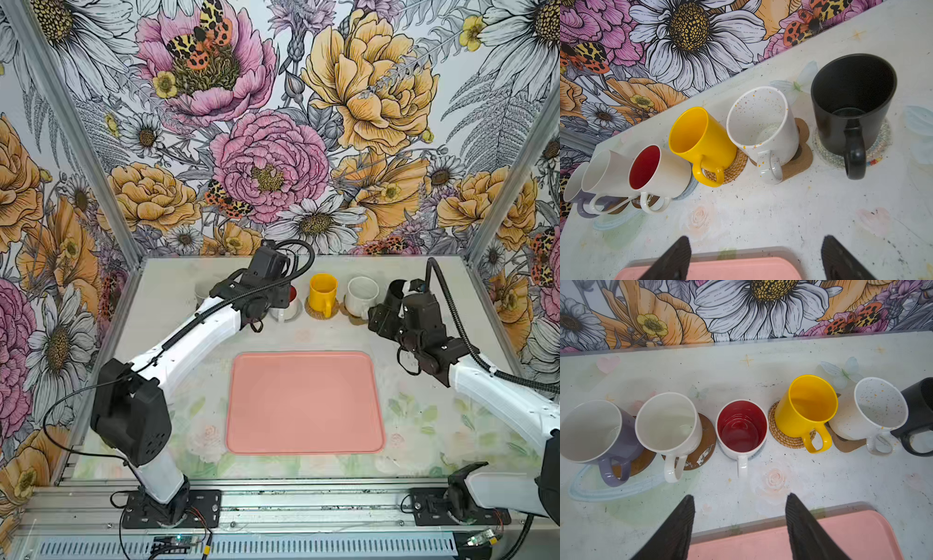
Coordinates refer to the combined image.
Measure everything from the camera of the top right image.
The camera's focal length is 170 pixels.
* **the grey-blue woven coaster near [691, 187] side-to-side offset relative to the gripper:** left: 0.13m
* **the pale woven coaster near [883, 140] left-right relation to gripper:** right
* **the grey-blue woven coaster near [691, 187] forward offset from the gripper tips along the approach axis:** 0.22m
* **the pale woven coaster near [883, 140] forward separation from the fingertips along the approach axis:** 0.15m
